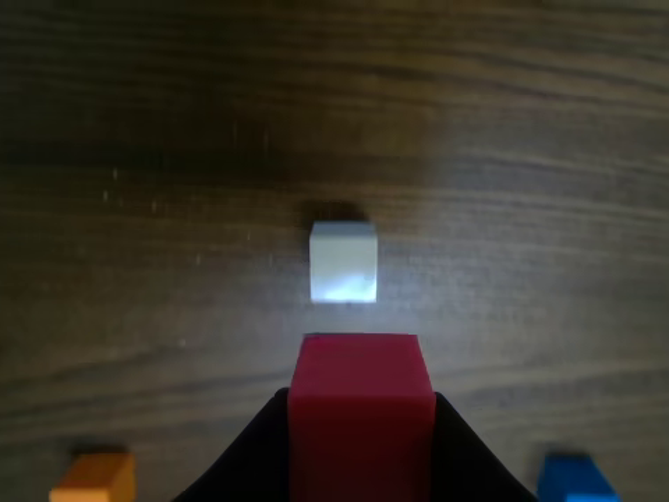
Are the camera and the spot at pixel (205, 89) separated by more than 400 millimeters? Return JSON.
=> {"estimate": false}
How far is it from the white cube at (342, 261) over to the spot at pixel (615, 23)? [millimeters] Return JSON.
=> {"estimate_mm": 144}
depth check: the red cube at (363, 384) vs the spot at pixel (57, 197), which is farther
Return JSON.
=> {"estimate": "spot at pixel (57, 197)"}
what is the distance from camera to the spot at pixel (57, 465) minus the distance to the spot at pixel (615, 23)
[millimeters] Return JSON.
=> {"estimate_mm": 60}
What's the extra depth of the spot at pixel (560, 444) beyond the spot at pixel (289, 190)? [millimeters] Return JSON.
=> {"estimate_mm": 33}
